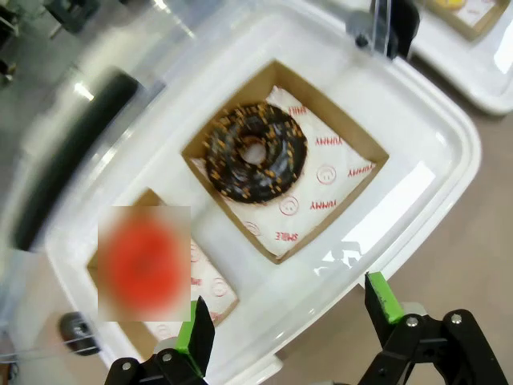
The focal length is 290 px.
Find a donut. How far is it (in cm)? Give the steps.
Position in the image: (244, 182)
Opposite edges: (206, 155), (306, 150)
Apparent size = sqrt((306 - 206)^2 + (155 - 150)^2) = 100 px
True size: about 8.9 cm
Depth = focal length * true size / apparent size = 290 * 8.9 / 100 = 25.8 cm
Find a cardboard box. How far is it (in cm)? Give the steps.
Position in the image: (275, 74)
Opposite edges: (227, 101), (337, 217)
Apparent size = sqrt((337 - 227)^2 + (217 - 101)^2) = 160 px
True size: about 14.5 cm
Depth = focal length * true size / apparent size = 290 * 14.5 / 160 = 26.3 cm
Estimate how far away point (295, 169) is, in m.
0.243
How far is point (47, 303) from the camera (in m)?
0.328
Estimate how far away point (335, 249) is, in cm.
24.8
